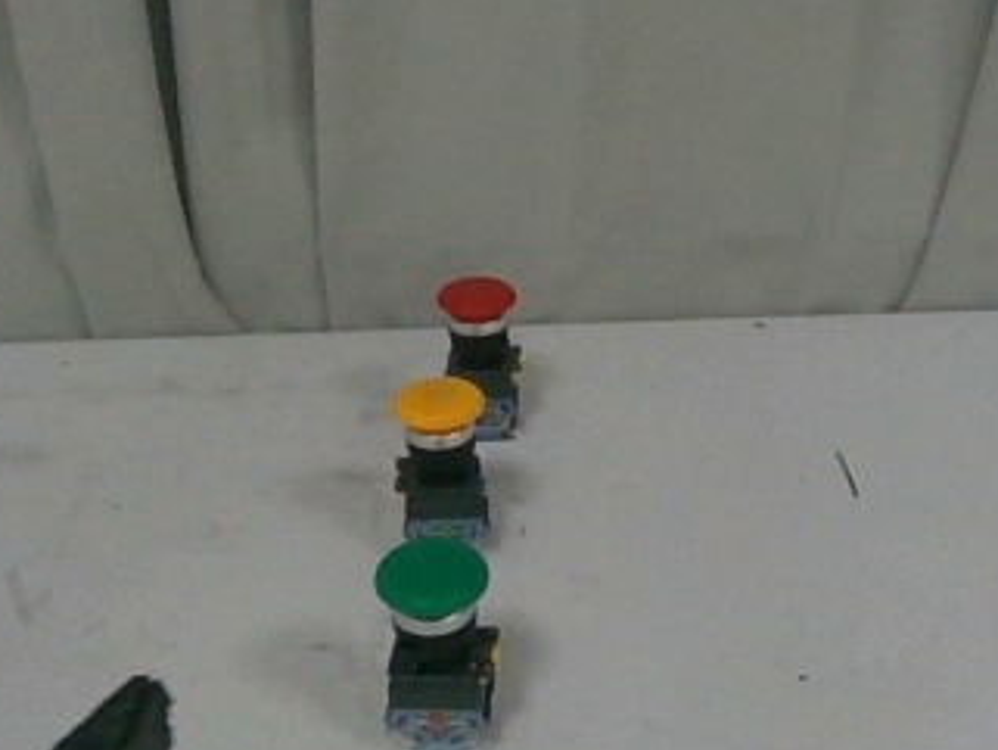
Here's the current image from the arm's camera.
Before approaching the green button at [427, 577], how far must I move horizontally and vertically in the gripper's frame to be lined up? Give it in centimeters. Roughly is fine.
The gripper should go 3 cm to the left and 19 cm down.
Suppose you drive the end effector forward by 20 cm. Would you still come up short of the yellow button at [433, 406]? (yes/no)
Yes.
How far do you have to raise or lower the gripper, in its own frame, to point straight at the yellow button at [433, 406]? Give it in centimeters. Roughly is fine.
You'd move 18 cm down.
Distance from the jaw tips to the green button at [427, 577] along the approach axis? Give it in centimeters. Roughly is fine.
About 26 cm along the axis.
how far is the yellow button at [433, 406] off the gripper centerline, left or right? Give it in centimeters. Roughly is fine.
Best guess: 4 cm to the left.
